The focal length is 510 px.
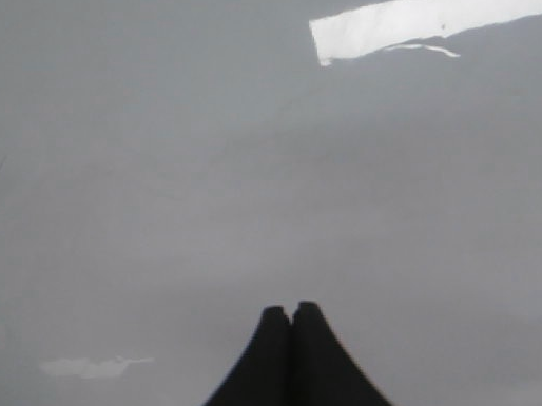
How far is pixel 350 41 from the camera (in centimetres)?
23.0

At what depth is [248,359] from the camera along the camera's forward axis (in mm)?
89

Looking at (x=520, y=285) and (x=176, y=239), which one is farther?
(x=176, y=239)

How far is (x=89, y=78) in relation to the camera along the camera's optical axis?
0.27 meters

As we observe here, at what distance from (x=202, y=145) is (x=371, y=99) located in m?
0.08

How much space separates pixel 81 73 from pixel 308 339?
226 millimetres

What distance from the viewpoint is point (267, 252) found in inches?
9.08

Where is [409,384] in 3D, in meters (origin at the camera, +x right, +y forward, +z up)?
(0.057, 0.209, -0.074)

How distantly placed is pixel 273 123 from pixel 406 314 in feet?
0.34

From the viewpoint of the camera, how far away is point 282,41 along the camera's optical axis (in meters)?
0.24

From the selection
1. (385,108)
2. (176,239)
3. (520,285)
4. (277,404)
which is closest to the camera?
(277,404)

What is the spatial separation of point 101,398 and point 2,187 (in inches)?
4.78

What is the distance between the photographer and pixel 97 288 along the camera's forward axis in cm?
25.4

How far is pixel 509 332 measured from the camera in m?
0.20

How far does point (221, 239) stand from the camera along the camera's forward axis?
23.8 cm

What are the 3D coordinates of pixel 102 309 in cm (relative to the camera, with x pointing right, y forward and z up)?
(-8.0, 25.2, -5.1)

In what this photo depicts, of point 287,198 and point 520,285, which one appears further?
point 287,198

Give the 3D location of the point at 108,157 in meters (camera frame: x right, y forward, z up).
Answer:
(-0.081, 0.262, 0.023)

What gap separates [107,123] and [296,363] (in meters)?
0.20

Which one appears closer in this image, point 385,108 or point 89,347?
point 385,108

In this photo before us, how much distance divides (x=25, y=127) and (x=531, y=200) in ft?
0.81

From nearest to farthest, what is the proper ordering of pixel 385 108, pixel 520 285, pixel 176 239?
pixel 520 285 → pixel 385 108 → pixel 176 239

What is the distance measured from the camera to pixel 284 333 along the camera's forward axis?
3.84 inches
